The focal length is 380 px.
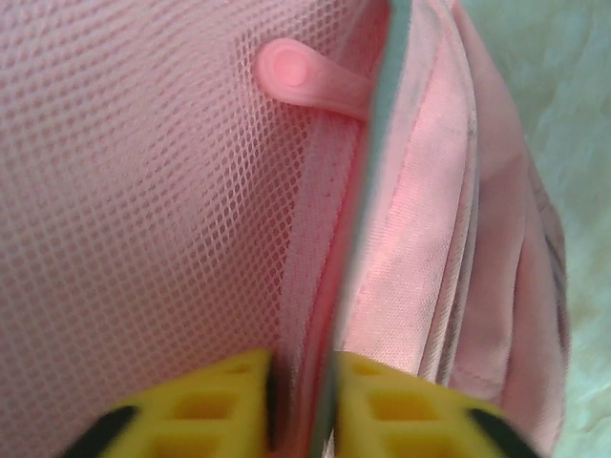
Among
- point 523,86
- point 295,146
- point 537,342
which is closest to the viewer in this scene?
point 295,146

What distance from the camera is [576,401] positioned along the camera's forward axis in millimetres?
254

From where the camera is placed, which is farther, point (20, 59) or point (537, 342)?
point (537, 342)

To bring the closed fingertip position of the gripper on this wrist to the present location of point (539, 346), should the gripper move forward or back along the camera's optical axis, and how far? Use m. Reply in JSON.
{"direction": "forward", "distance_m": 0.063}

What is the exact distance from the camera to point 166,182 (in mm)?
78

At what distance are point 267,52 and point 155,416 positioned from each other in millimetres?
76

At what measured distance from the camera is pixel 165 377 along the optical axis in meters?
0.083

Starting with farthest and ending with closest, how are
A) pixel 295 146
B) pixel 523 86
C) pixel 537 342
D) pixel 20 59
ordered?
pixel 523 86
pixel 537 342
pixel 295 146
pixel 20 59

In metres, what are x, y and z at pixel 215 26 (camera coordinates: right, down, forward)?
(-0.018, -0.044, 0.079)

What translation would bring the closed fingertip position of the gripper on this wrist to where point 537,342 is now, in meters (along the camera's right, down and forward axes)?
(0.100, 0.012, 0.064)

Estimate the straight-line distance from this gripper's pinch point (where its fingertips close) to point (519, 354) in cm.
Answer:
11.6

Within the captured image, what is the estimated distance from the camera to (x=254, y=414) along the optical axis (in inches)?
2.45

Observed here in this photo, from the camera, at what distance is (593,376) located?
25.7cm

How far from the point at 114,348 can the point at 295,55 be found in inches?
2.95

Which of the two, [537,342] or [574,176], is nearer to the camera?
[537,342]

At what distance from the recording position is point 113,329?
76 millimetres

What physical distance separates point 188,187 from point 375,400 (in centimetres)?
5.7

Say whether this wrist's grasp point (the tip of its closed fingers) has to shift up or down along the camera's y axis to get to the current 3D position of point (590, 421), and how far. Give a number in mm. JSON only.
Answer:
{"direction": "down", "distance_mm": 99}

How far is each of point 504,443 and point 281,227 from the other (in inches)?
2.34

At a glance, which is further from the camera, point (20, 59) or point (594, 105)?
point (594, 105)

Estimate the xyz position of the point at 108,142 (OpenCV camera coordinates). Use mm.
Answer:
(-36, -17, 71)

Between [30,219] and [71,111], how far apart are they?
0.069ft

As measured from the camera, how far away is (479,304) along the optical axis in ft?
0.517

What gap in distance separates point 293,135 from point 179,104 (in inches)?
1.07

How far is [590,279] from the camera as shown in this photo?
0.247 m

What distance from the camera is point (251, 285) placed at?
0.089 metres

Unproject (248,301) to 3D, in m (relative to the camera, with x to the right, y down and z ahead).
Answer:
(-0.012, 0.016, 0.089)
